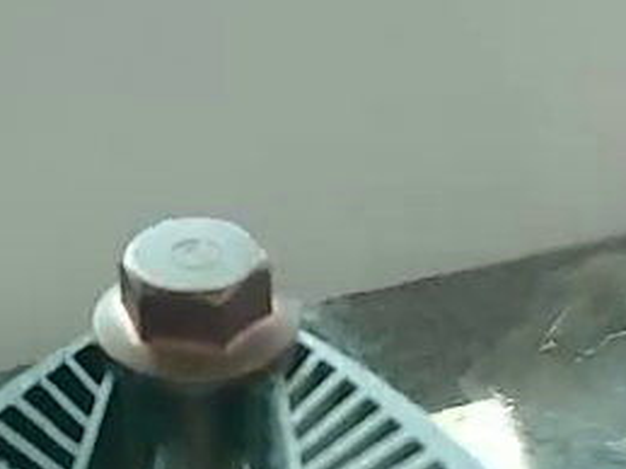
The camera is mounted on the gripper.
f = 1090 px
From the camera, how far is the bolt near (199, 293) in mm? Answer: about 105 mm
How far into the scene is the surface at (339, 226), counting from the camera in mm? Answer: about 559 mm
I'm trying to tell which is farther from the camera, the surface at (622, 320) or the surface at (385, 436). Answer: the surface at (622, 320)
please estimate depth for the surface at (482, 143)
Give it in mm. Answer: about 571 mm
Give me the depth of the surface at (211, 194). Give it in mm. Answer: about 520 mm
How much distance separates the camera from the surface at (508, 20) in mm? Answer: about 541 mm
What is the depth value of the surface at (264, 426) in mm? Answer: about 107 mm
